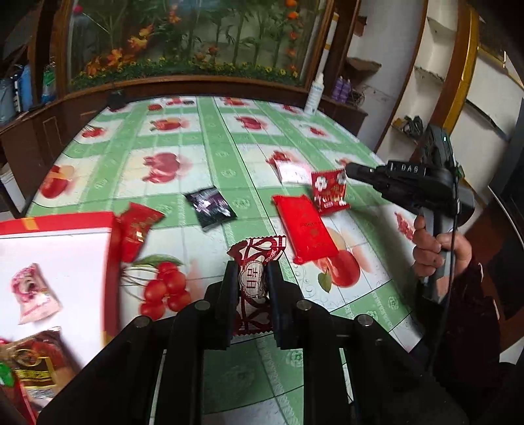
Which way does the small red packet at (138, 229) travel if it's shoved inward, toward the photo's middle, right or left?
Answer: right
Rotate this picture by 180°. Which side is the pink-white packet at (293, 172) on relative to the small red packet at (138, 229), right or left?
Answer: left
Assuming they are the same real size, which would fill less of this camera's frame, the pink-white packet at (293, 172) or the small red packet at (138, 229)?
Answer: the pink-white packet
